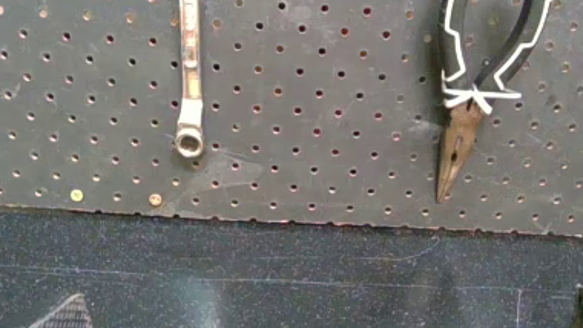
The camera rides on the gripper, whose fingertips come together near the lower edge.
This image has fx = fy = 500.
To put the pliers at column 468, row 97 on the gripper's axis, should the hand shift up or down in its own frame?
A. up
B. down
B
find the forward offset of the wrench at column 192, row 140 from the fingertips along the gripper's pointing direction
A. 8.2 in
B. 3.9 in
A
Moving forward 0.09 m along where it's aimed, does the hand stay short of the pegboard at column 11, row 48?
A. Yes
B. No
A
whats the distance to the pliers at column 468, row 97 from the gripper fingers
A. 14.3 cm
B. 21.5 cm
B
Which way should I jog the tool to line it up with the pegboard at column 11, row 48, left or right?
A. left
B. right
A
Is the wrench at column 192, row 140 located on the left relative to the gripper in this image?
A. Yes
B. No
A
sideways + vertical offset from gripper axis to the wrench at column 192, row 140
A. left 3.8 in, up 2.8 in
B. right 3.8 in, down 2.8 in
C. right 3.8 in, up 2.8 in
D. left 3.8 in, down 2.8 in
D
